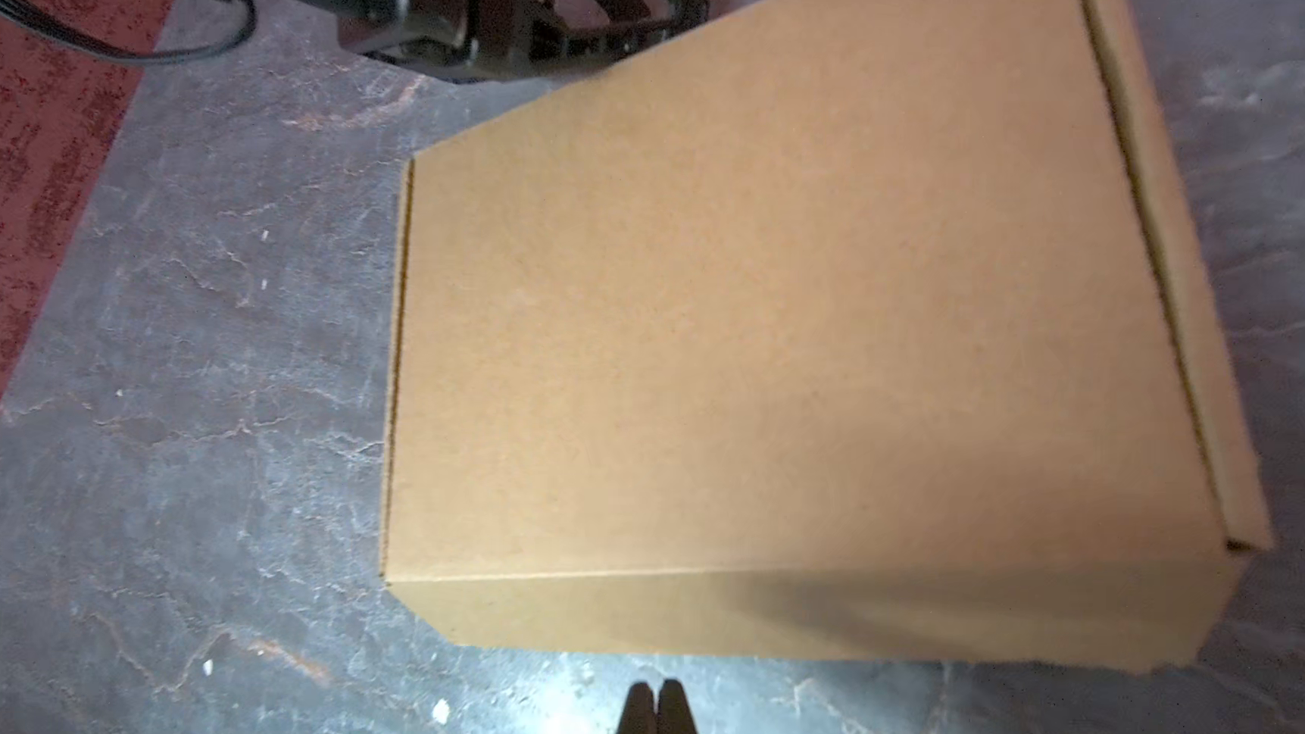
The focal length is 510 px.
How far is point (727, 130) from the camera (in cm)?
13.2
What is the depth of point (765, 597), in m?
0.114
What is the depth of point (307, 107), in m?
0.293
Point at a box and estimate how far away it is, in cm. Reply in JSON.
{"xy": [816, 391], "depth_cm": 10.8}
